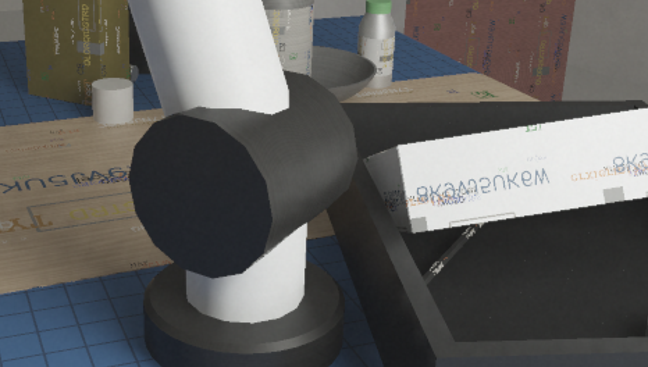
Input: How far is the bottle at [377, 39] from me, looking through this camera?
a. 1.131 meters b. 1.716 meters
Output: a
Input: I'd like the distance from the camera to the pencil at [451, 252].
a. 0.522 meters b. 0.752 meters c. 0.362 meters
Output: b
Input: Looking at this photo, what's the depth of the box at [73, 22]?
a. 9.706 meters b. 2.164 meters c. 4.583 meters d. 1.022 meters
Output: d
Input: Could you estimate how far the spot at [462, 360] is from the camera?
a. 0.245 meters b. 0.503 meters
Output: b
Input: Say the depth of the spot at [24, 342].
a. 0.622 meters b. 1.935 meters c. 1.097 meters d. 3.411 meters
Output: a
Input: Tell me the distance between the bottle at [377, 39] and the pencil at [451, 252].
a. 0.125 meters b. 0.440 meters c. 0.235 meters d. 0.826 meters
Output: b
Input: Estimate the distance between the camera and the spot at [284, 36].
a. 1.705 meters b. 0.878 meters
Output: b
